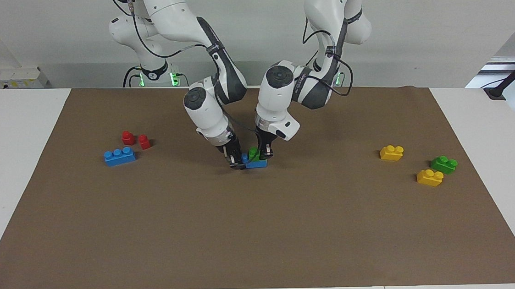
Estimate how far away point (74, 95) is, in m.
1.200
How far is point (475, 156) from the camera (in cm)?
106.1
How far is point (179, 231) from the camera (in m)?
0.873
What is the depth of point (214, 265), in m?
0.817
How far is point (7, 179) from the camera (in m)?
0.960
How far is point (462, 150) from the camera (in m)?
1.071
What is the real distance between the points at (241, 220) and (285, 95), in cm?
42.7
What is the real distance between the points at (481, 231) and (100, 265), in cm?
117.4
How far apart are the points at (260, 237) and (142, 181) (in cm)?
43.9
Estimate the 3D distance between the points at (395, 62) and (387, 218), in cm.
146.3
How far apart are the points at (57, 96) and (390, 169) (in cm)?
136.0
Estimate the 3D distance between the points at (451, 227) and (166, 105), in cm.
111.0
